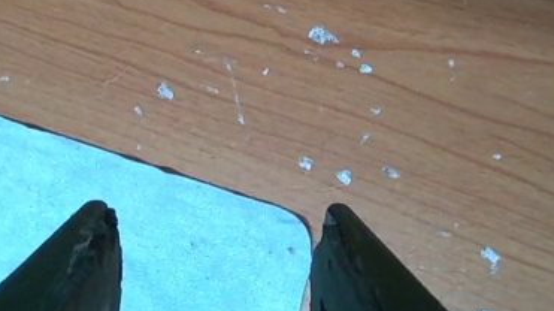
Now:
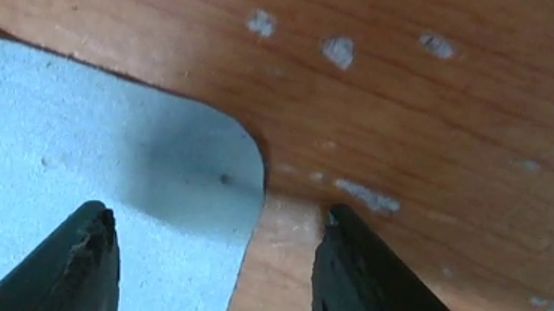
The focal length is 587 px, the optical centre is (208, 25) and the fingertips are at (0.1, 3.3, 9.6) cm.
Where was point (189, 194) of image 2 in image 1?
[271, 259]
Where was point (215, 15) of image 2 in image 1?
[283, 159]
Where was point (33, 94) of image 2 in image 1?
[188, 204]
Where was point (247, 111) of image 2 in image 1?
[300, 210]
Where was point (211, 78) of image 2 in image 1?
[281, 192]
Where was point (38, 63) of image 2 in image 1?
[192, 186]
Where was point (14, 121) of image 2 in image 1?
[176, 220]
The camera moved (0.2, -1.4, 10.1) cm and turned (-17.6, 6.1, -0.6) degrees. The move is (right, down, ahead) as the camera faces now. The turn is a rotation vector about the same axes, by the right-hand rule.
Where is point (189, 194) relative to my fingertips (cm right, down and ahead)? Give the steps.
Match in image 1: (271, 259)
Lens distortion: small
With the camera's turn undone = (271, 259) rotated by (17.6, -6.1, 0.6) degrees = (204, 67)
Disparity in y = 67 − 194 = -127 px
Pixels from centre = 67 − 25 = 42 px
Depth = (focal length × move down − pixels from centre × move ahead) ÷ disparity = (587 × (-1.4) − 42 × 10.1) ÷ (-127) = (-821.8 − 424.2) ÷ (-127) = -1246 ÷ (-127) = 9.8 cm
Right of the camera = (x − centre x) × depth ÷ focal length = (189 − 208) × 9.8 ÷ 587 = -0.3 cm
Down from the camera = (y − centre y) × depth ÷ focal length = (194 − 25) × 9.8 ÷ 587 = 2.8 cm
Offset = (right, down, depth) − fingertips = (-0.3, 2.8, 9.8) − (0.1, 3.3, 9.6) = (-0.4, -0.5, 0.2) cm
Would closing now pinch that exact spot? yes
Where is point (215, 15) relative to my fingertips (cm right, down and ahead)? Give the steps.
Match in image 1: (283, 159)
Lens distortion: small
With the camera's turn undone = (283, 159) rotated by (17.6, -6.1, 0.6) degrees = (218, -24)
Disparity in y = -24 − 15 = -39 px
Pixels from centre = -24 − 25 = -49 px
Depth = (focal length × move down − pixels from centre × move ahead) ÷ disparity = (587 × (-1.4) − (-49) × 10.1) ÷ (-39) = (-821.8 − (-494.9)) ÷ (-39) = -326.9 ÷ (-39) = 8.4 cm
Right of the camera = (x − centre x) × depth ÷ focal length = (215 − 208) × 8.4 ÷ 587 = 0.1 cm
Down from the camera = (y − centre y) × depth ÷ focal length = (15 − 25) × 8.4 ÷ 587 = -0.1 cm
Offset = (right, down, depth) − fingertips = (0.1, -0.1, 8.4) − (0.1, 3.3, 9.6) = (0.0, -3.4, -1.2) cm
Would closing now pinch that exact spot? no
